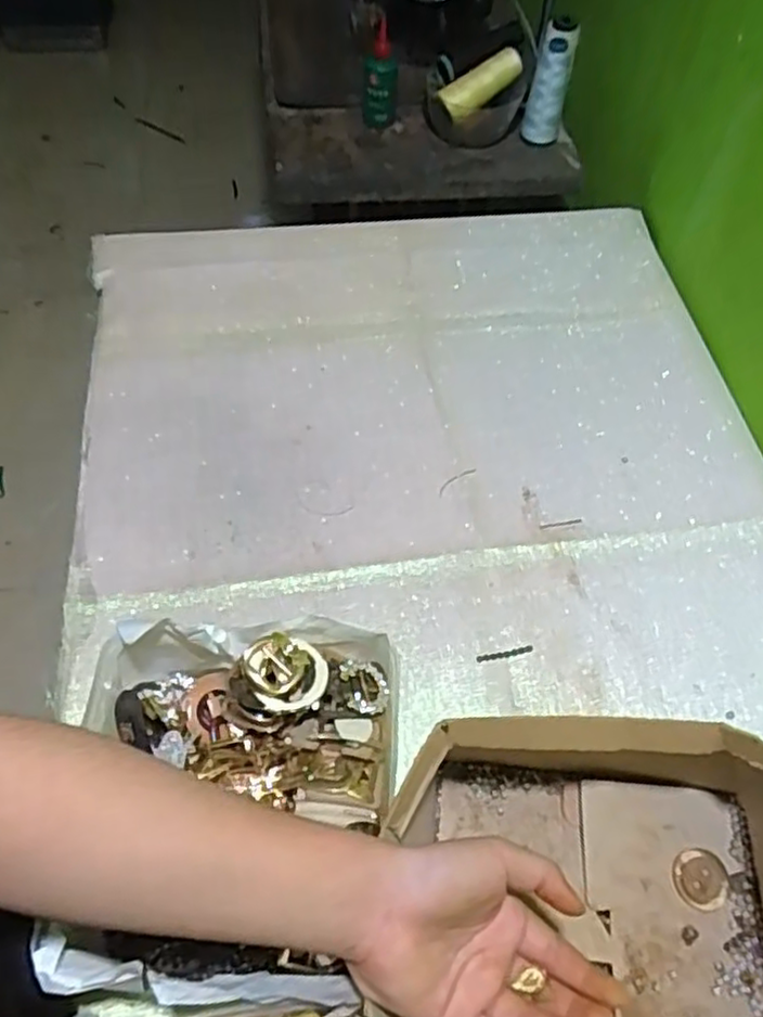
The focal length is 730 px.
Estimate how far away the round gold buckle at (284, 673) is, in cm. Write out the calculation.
Edges: (241, 673), (329, 673)
Physical size ~ 5.6 cm
Size in pixels = 329 - 241 = 88 px
Distance from the camera = focal length * physical size / size in pixels = 730 * 5.6 / 88 = 46.5 cm
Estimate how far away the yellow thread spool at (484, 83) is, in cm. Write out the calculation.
Edges: (445, 108), (521, 59)
Physical size ~ 10.6 cm
Size in pixels = sqrt((521 - 445)**2 + (108 - 59)**2) = 90 px
Distance from the camera = focal length * physical size / size in pixels = 730 * 10.6 / 90 = 86.0 cm
